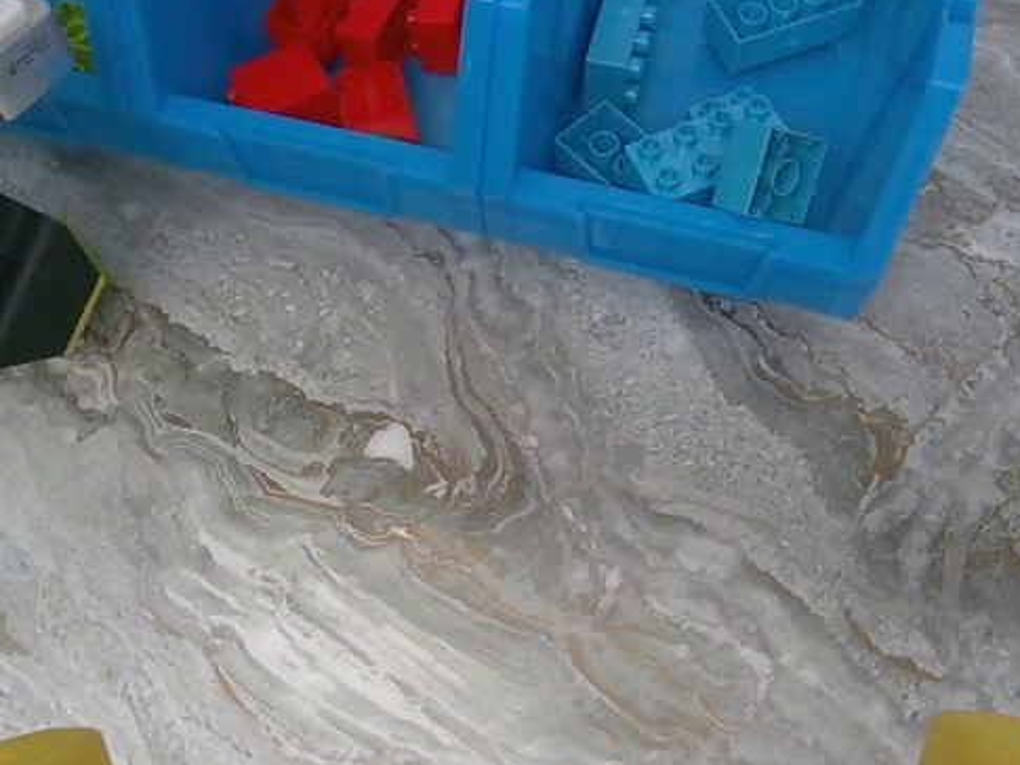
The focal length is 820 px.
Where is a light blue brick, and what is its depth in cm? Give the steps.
Pixel: (768, 164)
Edges: (757, 216), (780, 129)
Size in pixels = sqrt((780 - 757)^2 + (216 - 129)^2) = 90 px
Physical size: about 3.1 cm
Distance from the camera = focal length * physical size / size in pixels = 820 * 3.1 / 90 = 28.2 cm
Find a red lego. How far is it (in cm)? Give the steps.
Pixel: (375, 101)
Edges: (342, 109), (408, 100)
Size in pixels = sqrt((408 - 342)^2 + (109 - 100)^2) = 67 px
Physical size: about 3.0 cm
Distance from the camera = focal length * physical size / size in pixels = 820 * 3.0 / 67 = 36.7 cm
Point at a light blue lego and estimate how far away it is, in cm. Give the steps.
Pixel: (623, 32)
Edges: (594, 31), (649, 44)
Size in pixels = sqrt((649 - 594)^2 + (44 - 31)^2) = 57 px
Physical size: about 2.6 cm
Distance from the camera = focal length * physical size / size in pixels = 820 * 2.6 / 57 = 37.4 cm
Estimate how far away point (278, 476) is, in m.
0.338
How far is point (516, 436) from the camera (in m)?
0.339
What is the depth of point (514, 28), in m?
0.277
